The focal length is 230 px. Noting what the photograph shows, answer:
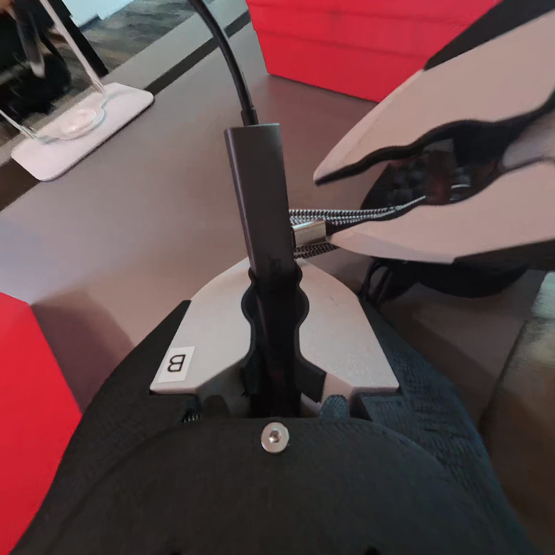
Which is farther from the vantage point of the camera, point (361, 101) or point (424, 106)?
point (361, 101)

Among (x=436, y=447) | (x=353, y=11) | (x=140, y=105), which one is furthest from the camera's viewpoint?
(x=140, y=105)

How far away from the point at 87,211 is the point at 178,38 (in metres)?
0.474

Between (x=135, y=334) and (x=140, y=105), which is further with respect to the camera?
(x=140, y=105)

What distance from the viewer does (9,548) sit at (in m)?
0.093

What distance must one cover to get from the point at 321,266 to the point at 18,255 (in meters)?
0.363

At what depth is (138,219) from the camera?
0.899ft

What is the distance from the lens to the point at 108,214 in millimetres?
288

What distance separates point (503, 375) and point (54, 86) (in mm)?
2093

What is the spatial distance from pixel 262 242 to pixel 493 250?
90 millimetres

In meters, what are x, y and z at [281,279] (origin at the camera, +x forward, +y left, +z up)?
(0.113, -0.002, -0.001)

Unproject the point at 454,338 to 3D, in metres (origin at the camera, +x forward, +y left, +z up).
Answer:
(0.162, -0.123, -0.043)

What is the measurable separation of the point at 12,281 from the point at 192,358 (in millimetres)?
339

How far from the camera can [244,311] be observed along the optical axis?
9.0 centimetres

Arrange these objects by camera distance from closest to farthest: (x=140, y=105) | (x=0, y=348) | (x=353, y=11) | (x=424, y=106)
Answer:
1. (x=424, y=106)
2. (x=0, y=348)
3. (x=353, y=11)
4. (x=140, y=105)

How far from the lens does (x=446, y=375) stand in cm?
15.4

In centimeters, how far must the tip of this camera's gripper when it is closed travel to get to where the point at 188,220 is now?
16.0

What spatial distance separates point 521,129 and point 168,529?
16.0 cm

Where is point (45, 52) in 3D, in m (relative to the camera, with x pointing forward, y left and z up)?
(1.457, 1.453, 1.406)

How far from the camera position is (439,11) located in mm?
188

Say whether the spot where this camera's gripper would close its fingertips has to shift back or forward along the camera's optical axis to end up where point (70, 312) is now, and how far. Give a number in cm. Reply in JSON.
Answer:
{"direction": "forward", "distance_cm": 8.8}

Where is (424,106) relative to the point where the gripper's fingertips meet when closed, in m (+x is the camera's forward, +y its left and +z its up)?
(-0.055, -0.057, 0.056)

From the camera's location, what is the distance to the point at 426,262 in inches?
6.87

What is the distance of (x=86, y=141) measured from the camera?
1.209ft

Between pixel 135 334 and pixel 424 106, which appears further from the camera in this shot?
pixel 135 334

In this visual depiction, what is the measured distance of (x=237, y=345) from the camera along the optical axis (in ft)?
0.246

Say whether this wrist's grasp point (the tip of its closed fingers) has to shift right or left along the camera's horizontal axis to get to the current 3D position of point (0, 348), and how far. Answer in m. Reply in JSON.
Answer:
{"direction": "left", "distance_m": 0.200}
